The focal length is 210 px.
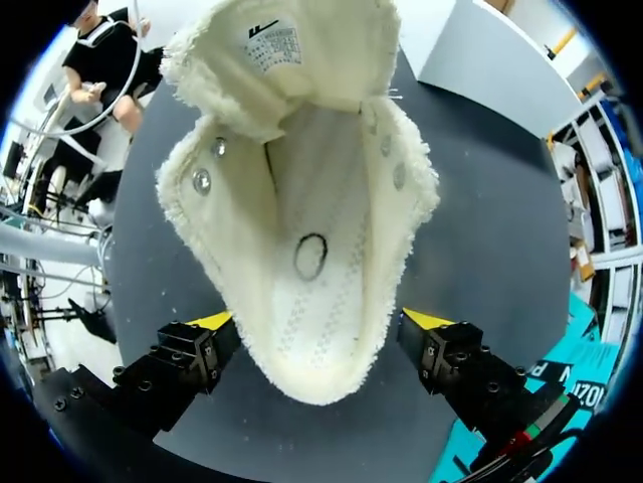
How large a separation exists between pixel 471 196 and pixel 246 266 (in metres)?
0.203

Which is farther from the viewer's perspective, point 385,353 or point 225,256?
point 385,353

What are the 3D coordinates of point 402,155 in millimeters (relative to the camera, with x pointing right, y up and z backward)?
(28, 29, -66)

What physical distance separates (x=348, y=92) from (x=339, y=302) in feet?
0.415

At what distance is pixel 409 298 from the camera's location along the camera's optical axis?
0.152 m

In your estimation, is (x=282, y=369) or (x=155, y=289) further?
(x=155, y=289)

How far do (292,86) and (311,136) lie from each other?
7.4 cm

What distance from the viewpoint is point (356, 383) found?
9.7 cm

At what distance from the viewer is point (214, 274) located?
7.8 cm

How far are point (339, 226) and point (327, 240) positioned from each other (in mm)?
13

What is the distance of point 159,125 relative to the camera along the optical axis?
17.1cm

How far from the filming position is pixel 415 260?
0.514ft

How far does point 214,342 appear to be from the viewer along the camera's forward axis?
0.265 ft

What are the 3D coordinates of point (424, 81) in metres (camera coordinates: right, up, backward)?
(0.128, 0.195, -0.187)

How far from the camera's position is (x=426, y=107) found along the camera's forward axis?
0.182 m

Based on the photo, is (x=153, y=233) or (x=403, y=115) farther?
(x=153, y=233)

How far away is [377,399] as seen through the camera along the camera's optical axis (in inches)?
5.46

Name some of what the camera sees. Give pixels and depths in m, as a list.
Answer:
- shoe (302, 230): 0.147 m
